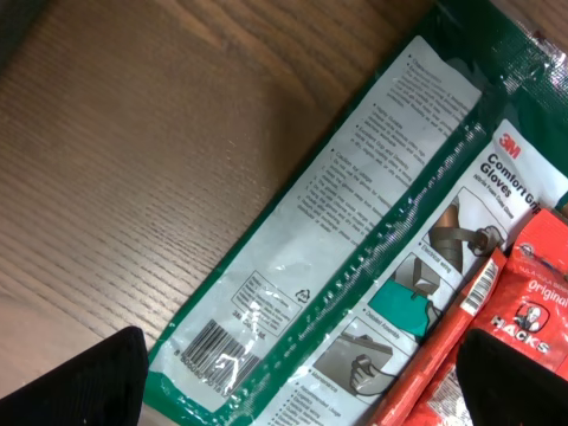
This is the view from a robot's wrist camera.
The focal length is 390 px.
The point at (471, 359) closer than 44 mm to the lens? nope
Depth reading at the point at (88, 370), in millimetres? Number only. 75
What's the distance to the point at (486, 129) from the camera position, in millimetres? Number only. 211
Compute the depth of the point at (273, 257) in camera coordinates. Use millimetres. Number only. 213
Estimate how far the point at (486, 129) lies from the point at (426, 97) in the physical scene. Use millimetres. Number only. 39
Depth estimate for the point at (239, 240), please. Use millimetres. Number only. 226
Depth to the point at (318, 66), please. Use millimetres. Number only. 218
